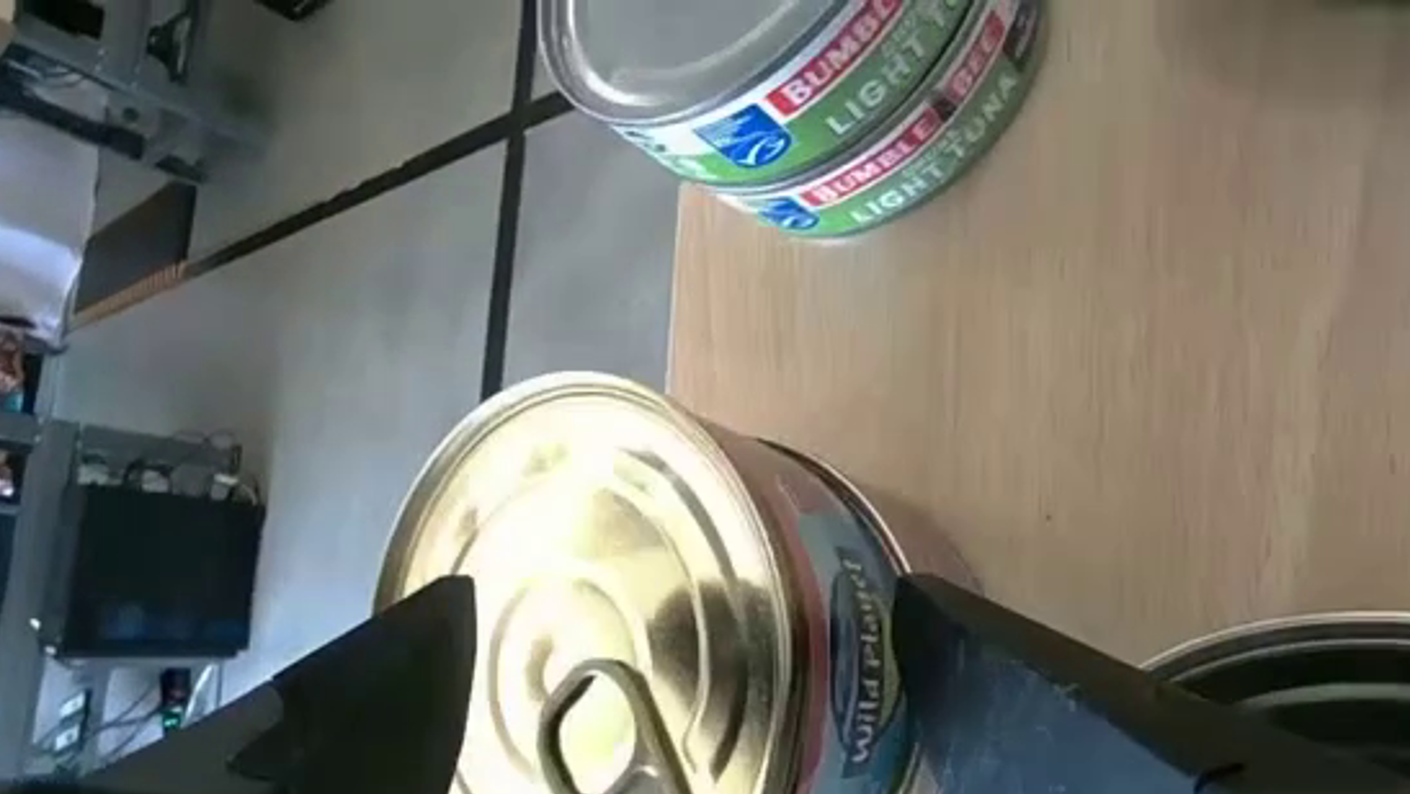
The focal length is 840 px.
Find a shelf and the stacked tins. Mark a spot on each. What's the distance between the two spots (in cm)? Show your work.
Shelf: pixel (1130, 333), depth ≈ 15.1 cm
Stacked tins: pixel (820, 94), depth ≈ 14.4 cm
Offset across the image ≈ 7.1 cm
Depth offset = 15.1 − 14.4 = 0.7 cm
Total distance = √(offset across the image² + depth offset²) = √(7.1² + 0.7²) = 7.1 cm
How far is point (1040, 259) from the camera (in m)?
0.163
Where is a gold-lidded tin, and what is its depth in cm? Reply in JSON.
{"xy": [640, 697], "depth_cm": 10.5}
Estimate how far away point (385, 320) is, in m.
2.222
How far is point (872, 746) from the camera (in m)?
0.112
